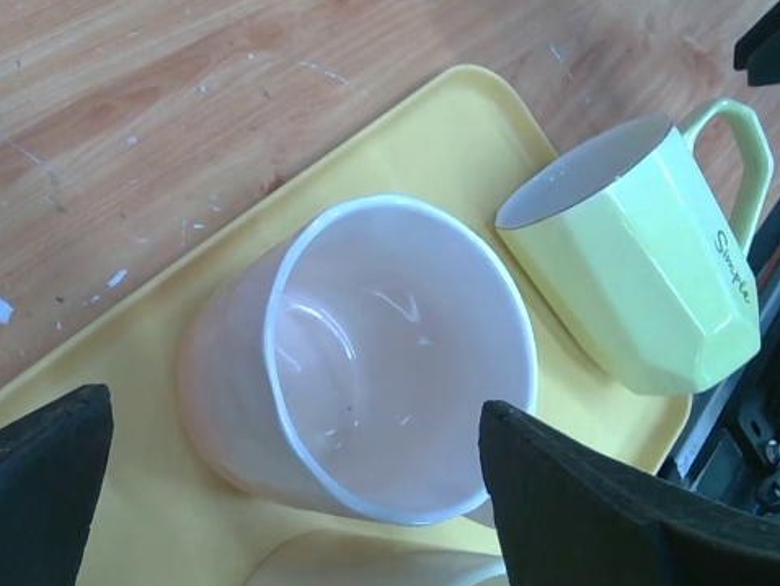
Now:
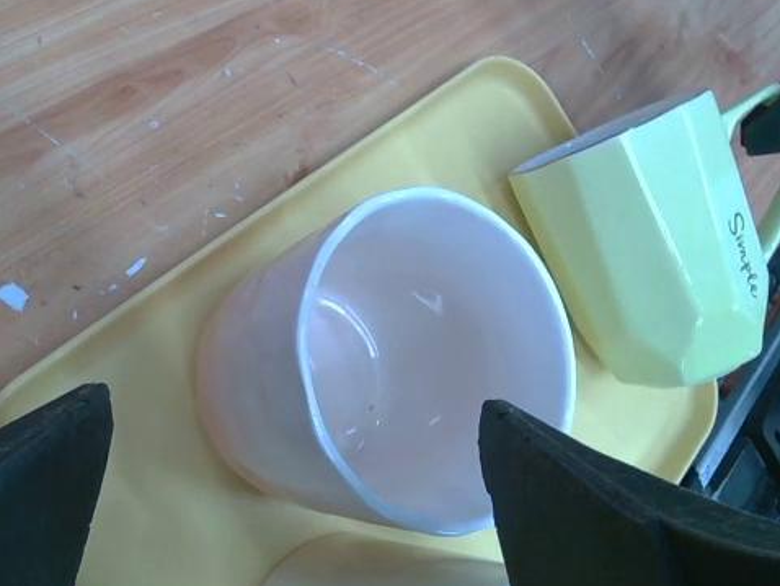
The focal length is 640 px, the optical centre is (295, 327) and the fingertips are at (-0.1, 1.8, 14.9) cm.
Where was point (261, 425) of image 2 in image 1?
[237, 427]
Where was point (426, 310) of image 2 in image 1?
[399, 314]
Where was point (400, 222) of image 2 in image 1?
[367, 228]
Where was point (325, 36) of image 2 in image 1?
[297, 50]
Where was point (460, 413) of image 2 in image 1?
[441, 413]
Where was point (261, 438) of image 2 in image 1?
[238, 439]
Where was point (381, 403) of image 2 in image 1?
[359, 404]
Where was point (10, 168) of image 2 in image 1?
out of view
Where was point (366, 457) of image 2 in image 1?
[342, 457]
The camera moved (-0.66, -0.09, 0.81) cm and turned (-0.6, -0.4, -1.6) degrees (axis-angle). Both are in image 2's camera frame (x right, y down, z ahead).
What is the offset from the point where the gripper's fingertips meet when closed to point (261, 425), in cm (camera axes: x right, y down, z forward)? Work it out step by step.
In image 1: (237, 427)
Lens distortion: small
With the camera's turn undone = (237, 427) rotated by (0.6, 0.4, 1.6) degrees = (239, 418)
Shift in x = 239 - 261 = -22 px
Pixels from centre = 239 - 295 = -56 px
Depth = (focal length * move right - pixels from centre * move ahead) / shift = (640 * (-0.66) - (-56) * 0.81) / (-22) = (-422.4 - (-45.36)) / (-22) = -377.04 / (-22) = 17.1 cm
Right of the camera = (x - centre x) * depth / focal length = (261 - 295) * 17.1 / 640 = -0.9 cm
Down from the camera = (y - centre y) * depth / focal length = (425 - 327) * 17.1 / 640 = 2.6 cm
From the fingertips = (right, down, depth) - fingertips = (-0.9, 2.6, 17.1) - (-0.1, 1.8, 14.9) = (-0.8, 0.8, 2.2) cm
Between the fingers? no
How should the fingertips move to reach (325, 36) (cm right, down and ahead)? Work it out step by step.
In image 1: (297, 50)
Lens distortion: small
With the camera's turn undone = (297, 50) rotated by (0.6, 0.4, 1.6) degrees = (309, 42)
Shift in x = 309 - 325 = -16 px
Pixels from centre = 309 - 295 = 14 px
Depth = (focal length * move right - pixels from centre * move ahead) / shift = (640 * (-0.66) - 14 * 0.81) / (-16) = (-422.4 - 11.34) / (-16) = -433.74 / (-16) = 27.1 cm
Right of the camera = (x - centre x) * depth / focal length = (325 - 295) * 27.1 / 640 = 1.3 cm
Down from the camera = (y - centre y) * depth / focal length = (36 - 327) * 27.1 / 640 = -12.3 cm
From the fingertips = (right, down, depth) - fingertips = (1.3, -12.3, 27.1) - (-0.1, 1.8, 14.9) = (1.4, -14.1, 12.2) cm
Between the fingers? no
